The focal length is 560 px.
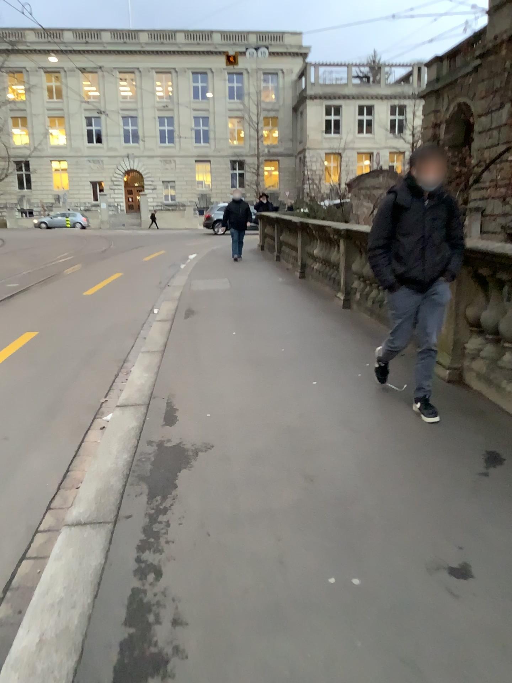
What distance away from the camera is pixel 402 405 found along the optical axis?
12.8ft

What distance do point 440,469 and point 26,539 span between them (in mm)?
2113

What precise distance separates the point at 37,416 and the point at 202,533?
2.21m

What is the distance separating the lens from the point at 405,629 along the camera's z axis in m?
1.92

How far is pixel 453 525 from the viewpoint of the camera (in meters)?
2.49

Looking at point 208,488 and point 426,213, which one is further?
point 426,213

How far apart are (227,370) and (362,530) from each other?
2.52m

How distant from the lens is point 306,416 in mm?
3818

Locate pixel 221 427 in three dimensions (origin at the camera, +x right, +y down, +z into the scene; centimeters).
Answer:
(-22, 61, 371)

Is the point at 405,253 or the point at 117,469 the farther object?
the point at 405,253

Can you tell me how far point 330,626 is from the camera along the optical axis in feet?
6.39

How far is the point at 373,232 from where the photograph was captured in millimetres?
3686

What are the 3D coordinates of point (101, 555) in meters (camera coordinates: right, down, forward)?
(-0.66, 0.95, 2.41)

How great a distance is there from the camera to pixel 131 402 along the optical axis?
4293 millimetres

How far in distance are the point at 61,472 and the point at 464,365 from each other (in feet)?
9.80

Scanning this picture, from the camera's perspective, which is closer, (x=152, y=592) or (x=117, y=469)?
(x=152, y=592)

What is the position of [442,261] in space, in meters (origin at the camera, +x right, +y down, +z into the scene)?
(1.19, -0.46, 3.57)

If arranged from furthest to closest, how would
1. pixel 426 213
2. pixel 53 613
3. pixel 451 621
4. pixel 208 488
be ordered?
pixel 426 213, pixel 208 488, pixel 53 613, pixel 451 621

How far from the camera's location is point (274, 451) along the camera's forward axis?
332 cm

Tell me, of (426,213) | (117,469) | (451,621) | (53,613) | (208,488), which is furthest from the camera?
(426,213)

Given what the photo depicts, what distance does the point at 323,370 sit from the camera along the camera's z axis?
4734 mm

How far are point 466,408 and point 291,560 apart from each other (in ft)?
6.69

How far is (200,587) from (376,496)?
1015 millimetres
